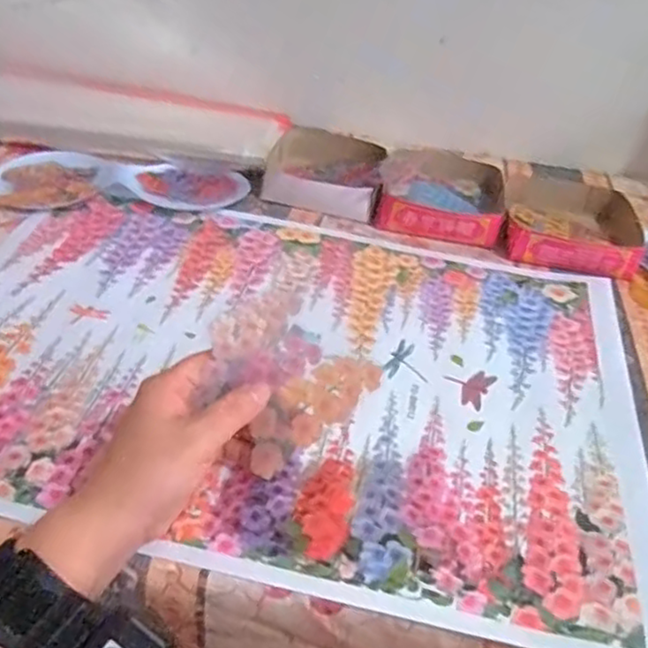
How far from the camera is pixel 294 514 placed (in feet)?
1.23

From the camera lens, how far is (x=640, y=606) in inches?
14.37

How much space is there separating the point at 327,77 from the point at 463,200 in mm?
248

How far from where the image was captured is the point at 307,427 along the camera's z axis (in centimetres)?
38.0

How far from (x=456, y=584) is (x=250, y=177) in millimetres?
439

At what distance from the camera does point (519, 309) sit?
56.2 centimetres

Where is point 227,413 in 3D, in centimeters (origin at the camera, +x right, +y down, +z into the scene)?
(-5.2, 4.9, 36.2)

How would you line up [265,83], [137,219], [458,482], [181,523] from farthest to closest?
[265,83], [137,219], [458,482], [181,523]

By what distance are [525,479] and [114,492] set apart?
25.2cm

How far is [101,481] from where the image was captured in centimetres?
34.1

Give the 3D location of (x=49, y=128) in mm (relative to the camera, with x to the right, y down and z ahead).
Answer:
(-306, -218, 745)

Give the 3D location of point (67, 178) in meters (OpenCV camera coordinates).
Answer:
(-0.245, -0.139, 0.639)

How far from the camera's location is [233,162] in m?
0.69

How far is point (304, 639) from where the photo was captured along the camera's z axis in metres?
0.38

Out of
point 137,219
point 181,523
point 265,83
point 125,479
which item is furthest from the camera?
point 265,83

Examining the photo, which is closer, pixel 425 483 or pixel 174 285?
pixel 425 483

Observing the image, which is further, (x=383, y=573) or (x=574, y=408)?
(x=574, y=408)

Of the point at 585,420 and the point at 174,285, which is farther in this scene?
the point at 174,285

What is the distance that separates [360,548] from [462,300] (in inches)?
10.18

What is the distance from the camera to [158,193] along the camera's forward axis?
636 mm

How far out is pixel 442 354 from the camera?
510 mm

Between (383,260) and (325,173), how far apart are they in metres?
0.16

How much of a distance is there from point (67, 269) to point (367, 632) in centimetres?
36.0
